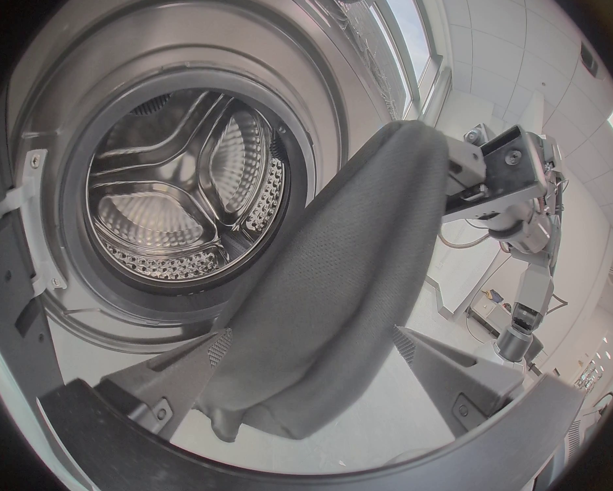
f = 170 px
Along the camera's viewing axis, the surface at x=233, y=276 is 0.31 m out.
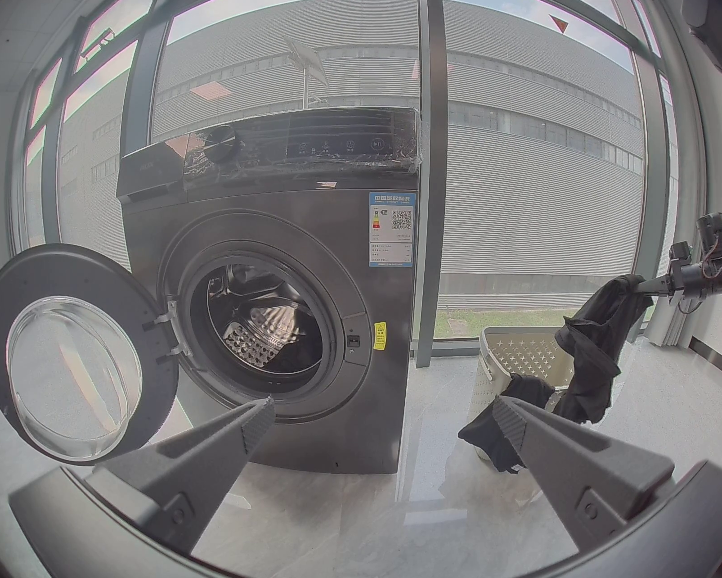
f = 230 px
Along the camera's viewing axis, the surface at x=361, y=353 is 0.42 m out.
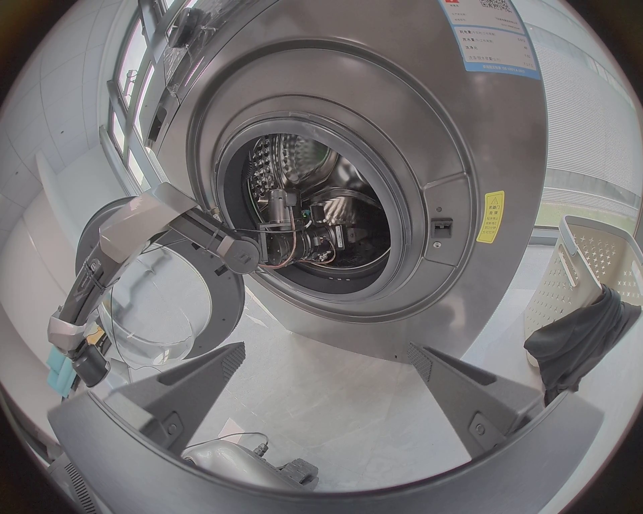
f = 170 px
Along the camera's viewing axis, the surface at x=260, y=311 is 0.83 m out.
